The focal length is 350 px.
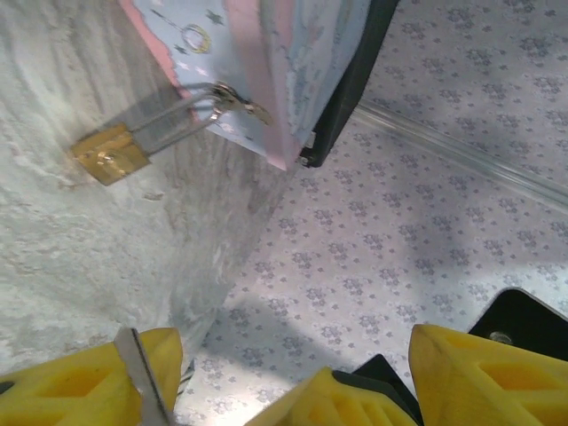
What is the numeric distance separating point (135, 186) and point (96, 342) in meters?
0.133

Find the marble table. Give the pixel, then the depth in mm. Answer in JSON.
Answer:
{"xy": [53, 257], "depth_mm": 178}

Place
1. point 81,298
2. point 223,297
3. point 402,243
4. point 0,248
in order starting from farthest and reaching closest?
1. point 402,243
2. point 223,297
3. point 81,298
4. point 0,248

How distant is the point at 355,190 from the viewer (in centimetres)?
85.5

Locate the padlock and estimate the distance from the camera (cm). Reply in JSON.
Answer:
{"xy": [112, 153], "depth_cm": 15.8}

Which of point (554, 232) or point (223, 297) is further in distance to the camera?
point (554, 232)

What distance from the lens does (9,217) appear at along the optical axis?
0.143 metres

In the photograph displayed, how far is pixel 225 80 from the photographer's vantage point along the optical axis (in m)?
0.164

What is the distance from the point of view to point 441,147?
0.876 metres

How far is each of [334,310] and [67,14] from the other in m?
0.724

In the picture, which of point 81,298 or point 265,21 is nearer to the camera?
point 265,21

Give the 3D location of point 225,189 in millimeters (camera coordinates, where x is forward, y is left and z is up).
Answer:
(382, 68, 26)

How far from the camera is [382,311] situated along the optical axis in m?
0.769

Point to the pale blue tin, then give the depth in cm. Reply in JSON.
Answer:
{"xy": [302, 54], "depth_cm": 15.8}

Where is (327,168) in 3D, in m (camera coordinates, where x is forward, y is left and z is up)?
(0.871, -0.096, 0.113)

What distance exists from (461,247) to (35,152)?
854 mm

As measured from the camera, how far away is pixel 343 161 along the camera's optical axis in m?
0.877

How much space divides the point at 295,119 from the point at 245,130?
34 mm

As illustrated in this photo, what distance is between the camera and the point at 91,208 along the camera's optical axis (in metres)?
0.188

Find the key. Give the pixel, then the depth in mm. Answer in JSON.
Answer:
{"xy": [139, 377], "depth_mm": 70}

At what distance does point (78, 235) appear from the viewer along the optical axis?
18.9cm
